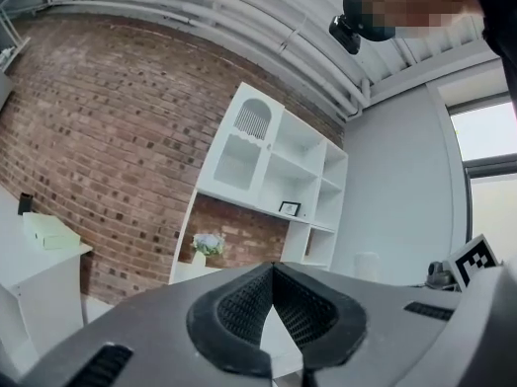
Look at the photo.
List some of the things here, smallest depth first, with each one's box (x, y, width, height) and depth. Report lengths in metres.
1. white cylinder: [354, 252, 31, 31], 0.187 m
2. flower vase: [192, 251, 15, 18], 0.686 m
3. white shelf cabinet: [170, 83, 177, 199], 0.776 m

